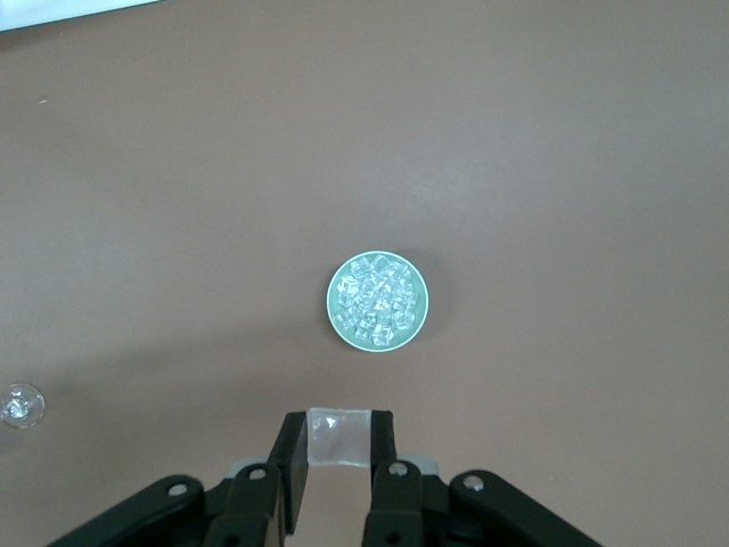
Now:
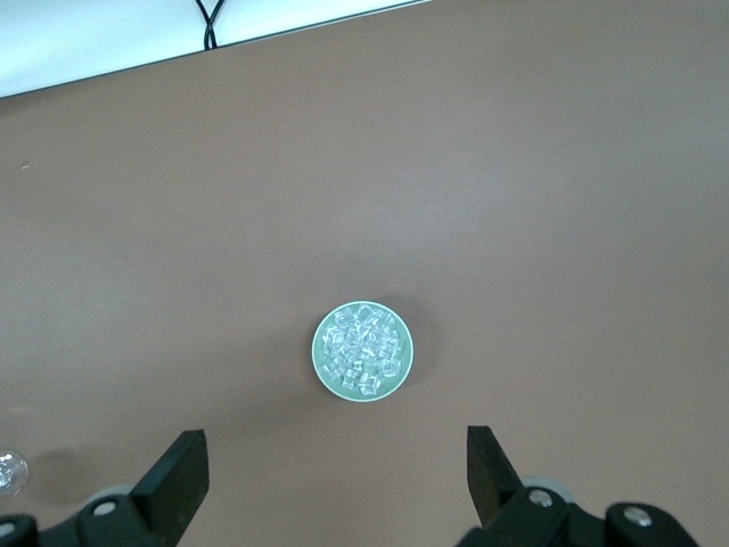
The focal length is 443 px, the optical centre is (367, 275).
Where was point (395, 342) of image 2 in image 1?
[410, 295]
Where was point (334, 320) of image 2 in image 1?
[350, 270]
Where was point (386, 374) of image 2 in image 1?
[399, 326]
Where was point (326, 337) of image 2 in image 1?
[341, 287]
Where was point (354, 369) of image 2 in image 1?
[368, 320]
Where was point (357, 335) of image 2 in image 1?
[372, 286]
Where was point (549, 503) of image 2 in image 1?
on the gripper
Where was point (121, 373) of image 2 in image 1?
[136, 314]
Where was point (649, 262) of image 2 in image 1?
[672, 228]
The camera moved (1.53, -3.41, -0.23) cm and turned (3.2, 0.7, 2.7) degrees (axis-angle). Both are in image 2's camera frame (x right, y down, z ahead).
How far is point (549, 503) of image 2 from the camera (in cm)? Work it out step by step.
Same point in image 1: it moves with the camera, so can't triangulate
Depth ≈ 10.1 cm
